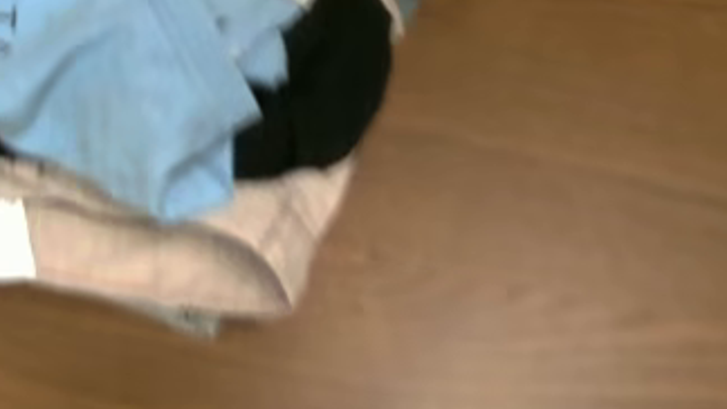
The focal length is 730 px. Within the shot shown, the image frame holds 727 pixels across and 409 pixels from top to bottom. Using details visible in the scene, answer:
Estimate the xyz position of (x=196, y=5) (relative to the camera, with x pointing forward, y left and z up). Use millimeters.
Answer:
(334, 75, 90)

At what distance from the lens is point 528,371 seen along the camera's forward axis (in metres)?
0.448

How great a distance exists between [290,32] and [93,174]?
119 millimetres

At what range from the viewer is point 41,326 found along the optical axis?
0.435 meters

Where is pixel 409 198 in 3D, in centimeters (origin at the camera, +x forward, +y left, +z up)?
(47.7, -3.0, 0.3)

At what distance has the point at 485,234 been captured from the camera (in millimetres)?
474

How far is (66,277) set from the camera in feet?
1.291

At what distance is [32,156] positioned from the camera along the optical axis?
0.357m

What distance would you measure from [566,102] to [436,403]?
22.5 centimetres

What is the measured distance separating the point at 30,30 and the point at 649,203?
38.5 centimetres

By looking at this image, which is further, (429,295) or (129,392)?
(429,295)

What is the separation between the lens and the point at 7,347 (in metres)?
0.430

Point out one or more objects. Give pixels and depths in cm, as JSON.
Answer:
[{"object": "beige garment", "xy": [151, 257], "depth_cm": 39.6}, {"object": "black garment", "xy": [328, 55], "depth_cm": 37.9}, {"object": "light sky-blue T-shirt", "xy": [72, 21], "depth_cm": 32.8}]

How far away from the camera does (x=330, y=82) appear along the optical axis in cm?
37.9

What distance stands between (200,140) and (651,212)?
309 mm

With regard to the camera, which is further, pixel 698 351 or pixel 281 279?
pixel 698 351

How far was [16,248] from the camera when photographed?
1.290 feet

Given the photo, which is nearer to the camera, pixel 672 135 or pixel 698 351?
pixel 698 351
